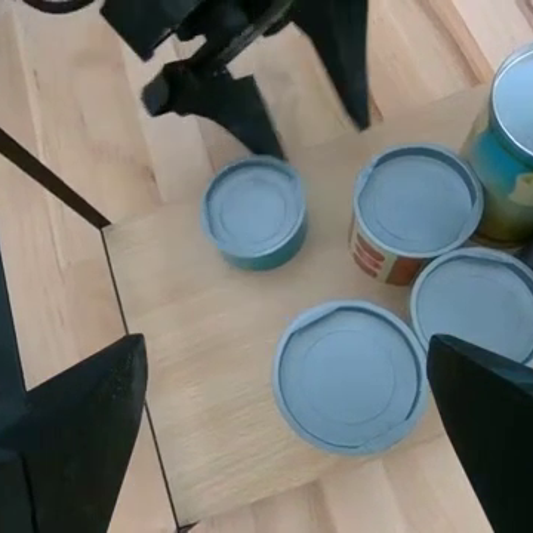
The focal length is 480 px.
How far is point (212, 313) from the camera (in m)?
0.304
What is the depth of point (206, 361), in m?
0.295
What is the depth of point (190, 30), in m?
0.278
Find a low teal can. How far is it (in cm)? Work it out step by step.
Pixel: (253, 212)
Endpoints: (253, 156), (253, 270)
Span in pixels = 270 - 156 = 114 px
Real span ~ 7.2 cm
Depth = focal length * real span / span in pixels = 480 * 7.2 / 114 = 30.3 cm
